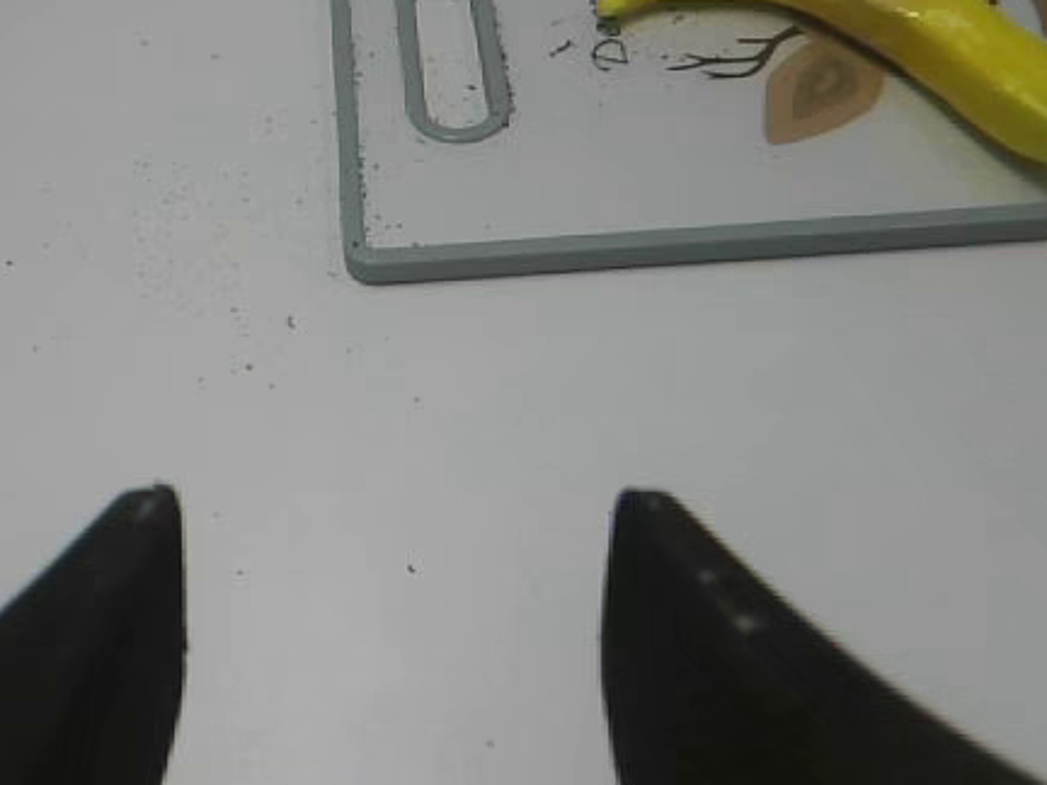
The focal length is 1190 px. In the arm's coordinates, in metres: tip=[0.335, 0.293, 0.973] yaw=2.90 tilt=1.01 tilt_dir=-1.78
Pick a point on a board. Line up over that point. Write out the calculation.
Board: pixel (609, 165)
Spot straight below the gripper: below the image
Offset right in the image ≈ 0.072 m
Offset up in the image ≈ 0.247 m
Image right, in the arm's axes = (cos(yaw), sin(yaw)) = (cos(2.90), sin(2.90)) = (-0.971, 0.239)
Image up, in the arm's axes = (-sin(yaw), cos(yaw)) = (-0.239, -0.971)
Move = offset right × image right + offset up × image up = 0.072 × (-0.971, 0.239) + 0.247 × (-0.239, -0.971) = (-0.129, -0.223) m
Target = tip + move = (0.335, 0.293) + (-0.129, -0.223) = (0.206, 0.070) m
Distance to move = √((-0.129)² + (-0.223)²) = 0.258 m
Already lined up (within 0.02 m)? 0.258 ≥ 0.02, so no
